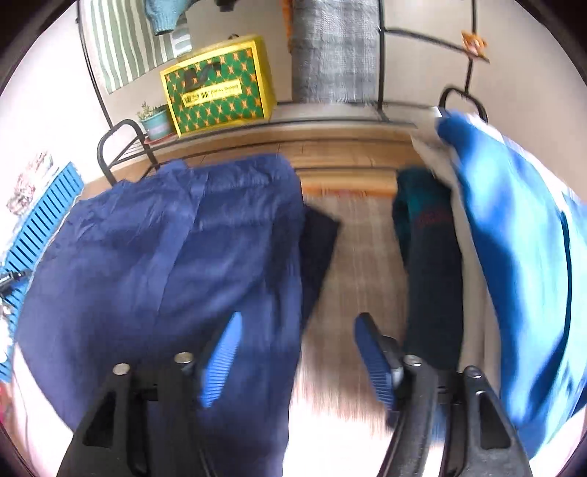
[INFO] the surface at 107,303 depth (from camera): 6.8 in
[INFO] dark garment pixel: 429,264
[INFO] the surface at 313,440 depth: 4.7 in
